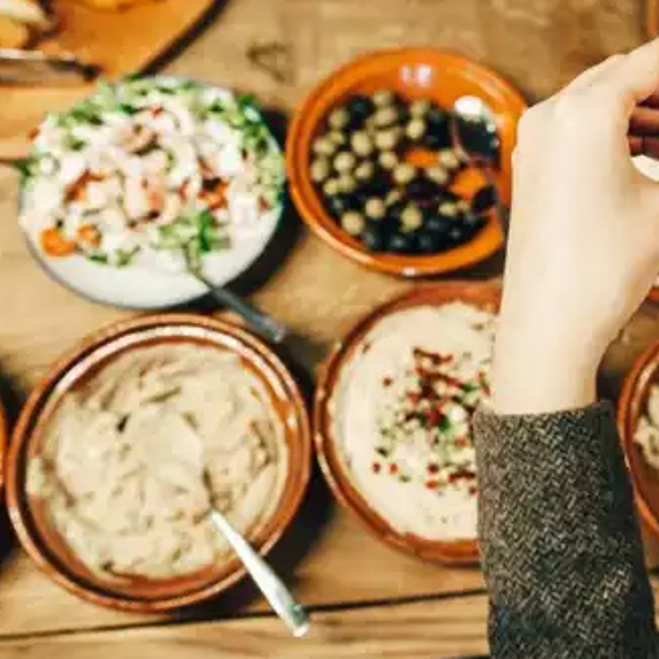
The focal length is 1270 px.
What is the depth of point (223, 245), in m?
0.808
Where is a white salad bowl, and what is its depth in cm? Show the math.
Pixel: (154, 275)
Opposite edges: (63, 286), (279, 219)
Apparent size = sqrt((279 - 63)^2 + (286 - 219)^2) = 226 px
Actual size ≈ 14.1 cm
Distance from the camera = focal length * actual size / apparent size = 1270 * 14.1 / 226 = 79.2 cm
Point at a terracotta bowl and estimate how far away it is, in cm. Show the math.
Pixel: (75, 379)
Opposite edges: (51, 577), (257, 342)
Apparent size = sqrt((257 - 51)^2 + (577 - 342)^2) = 313 px
Actual size ≈ 18.3 cm
Distance from the camera = focal length * actual size / apparent size = 1270 * 18.3 / 313 = 74.3 cm
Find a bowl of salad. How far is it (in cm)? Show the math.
Pixel: (152, 191)
Opposite edges: (21, 225), (281, 158)
Apparent size = sqrt((281 - 21)^2 + (225 - 158)^2) = 268 px
Actual size ≈ 17.2 cm
Distance from the camera = focal length * actual size / apparent size = 1270 * 17.2 / 268 = 81.5 cm
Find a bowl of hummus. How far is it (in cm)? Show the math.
Pixel: (156, 461)
Opposite edges: (39, 562), (277, 360)
Apparent size = sqrt((277 - 39)^2 + (562 - 360)^2) = 312 px
Actual size ≈ 18.5 cm
Distance from the camera = focal length * actual size / apparent size = 1270 * 18.5 / 312 = 75.3 cm
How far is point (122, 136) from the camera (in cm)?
83.0
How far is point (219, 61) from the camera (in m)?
0.901
